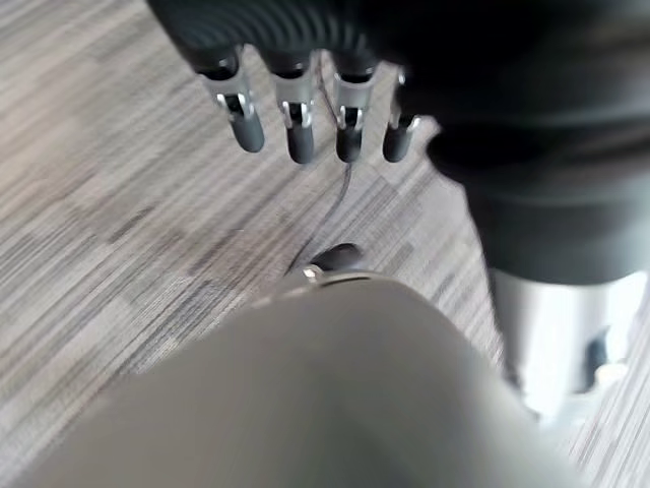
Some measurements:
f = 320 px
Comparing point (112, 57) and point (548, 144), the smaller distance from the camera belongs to point (548, 144).
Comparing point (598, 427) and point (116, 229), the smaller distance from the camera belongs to point (116, 229).
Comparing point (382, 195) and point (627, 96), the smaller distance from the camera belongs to point (627, 96).
